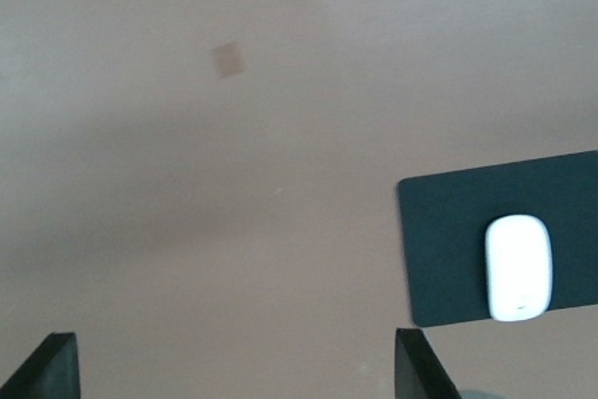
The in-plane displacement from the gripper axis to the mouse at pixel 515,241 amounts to 10 in right and 3 in down.
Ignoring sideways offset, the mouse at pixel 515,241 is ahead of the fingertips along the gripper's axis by 14 in.
